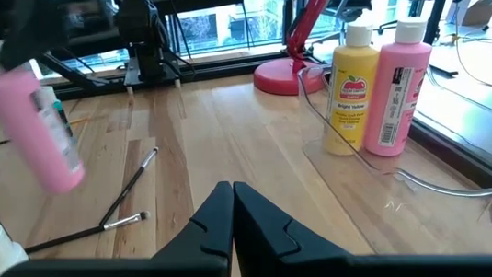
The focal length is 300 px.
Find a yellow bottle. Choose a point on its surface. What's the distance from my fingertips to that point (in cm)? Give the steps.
Where the fingertips would meet: at (236, 192), depth ≈ 10.9 cm
Yellow bottle: at (350, 90), depth ≈ 35.0 cm
Forward = object depth - fingertip depth = 35.0 - 10.9 = 24.1 cm
Right of the fingertips ≈ 15.9 cm
Down from the fingertips ≈ -7.8 cm
Total distance = sqrt(forward^2 + right^2 + down^2) = sqrt(24.1^2 + 15.9^2 + (-7.8)^2) = 29.9 cm
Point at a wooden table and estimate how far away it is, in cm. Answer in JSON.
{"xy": [211, 132], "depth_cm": 48.6}
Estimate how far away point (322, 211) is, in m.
0.322
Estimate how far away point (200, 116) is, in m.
0.538
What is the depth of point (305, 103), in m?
0.537
